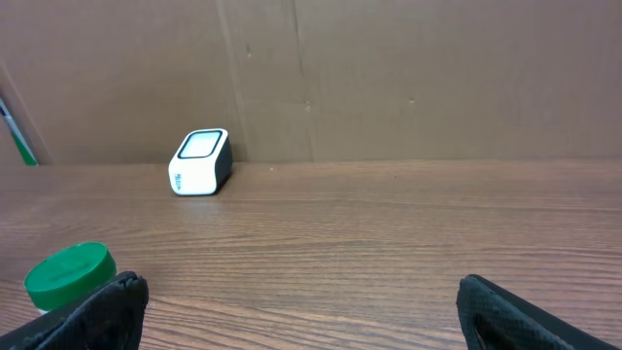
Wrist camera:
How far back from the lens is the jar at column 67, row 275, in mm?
276
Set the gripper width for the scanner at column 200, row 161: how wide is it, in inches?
4.6
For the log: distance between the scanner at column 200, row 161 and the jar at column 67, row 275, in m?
0.300
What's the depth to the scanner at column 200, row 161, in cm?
55.4
